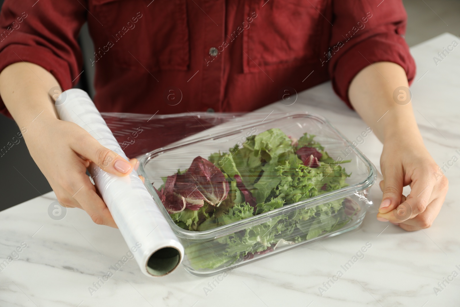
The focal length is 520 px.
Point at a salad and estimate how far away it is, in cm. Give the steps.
Location: (257, 194)
Opposite edges: (169, 212), (349, 175)
Size in the image = √((349 - 169)² + (212 - 175)²) = 184 px
Actual size ≈ 18.2 cm
Distance from the camera = focal length × actual size / size in the image = 520 × 18.2 / 184 = 51.4 cm
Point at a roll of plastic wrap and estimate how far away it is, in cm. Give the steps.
Location: (125, 194)
Opposite edges: (67, 90), (168, 272)
Size in the image = √((168 - 67)² + (272 - 90)²) = 208 px
Actual size ≈ 18.0 cm
Distance from the camera = focal length × actual size / size in the image = 520 × 18.0 / 208 = 45.0 cm
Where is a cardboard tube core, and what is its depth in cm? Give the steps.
Location: (163, 261)
Opposite edges: (147, 271), (179, 251)
Size in the image = √((179 - 147)² + (271 - 251)²) = 38 px
Actual size ≈ 3.2 cm
Distance from the camera = focal length × actual size / size in the image = 520 × 3.2 / 38 = 43.8 cm
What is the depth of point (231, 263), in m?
0.509
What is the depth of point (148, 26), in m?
0.701
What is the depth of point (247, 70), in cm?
74.0
